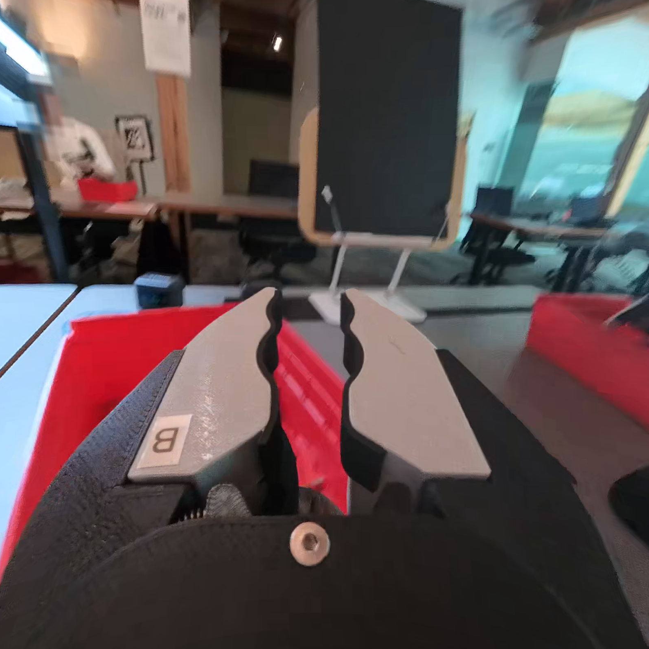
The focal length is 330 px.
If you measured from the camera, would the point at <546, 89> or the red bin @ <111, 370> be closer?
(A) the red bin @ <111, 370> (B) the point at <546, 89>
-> (A)
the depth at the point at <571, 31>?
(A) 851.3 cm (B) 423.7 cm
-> (B)
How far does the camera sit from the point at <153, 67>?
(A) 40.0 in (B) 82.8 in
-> (B)
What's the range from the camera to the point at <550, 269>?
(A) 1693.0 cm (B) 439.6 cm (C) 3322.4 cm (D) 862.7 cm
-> (B)
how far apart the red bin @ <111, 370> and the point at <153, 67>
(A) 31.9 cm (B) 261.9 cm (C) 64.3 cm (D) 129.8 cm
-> (B)
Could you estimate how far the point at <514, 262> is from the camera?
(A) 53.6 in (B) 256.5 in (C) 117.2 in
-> (C)
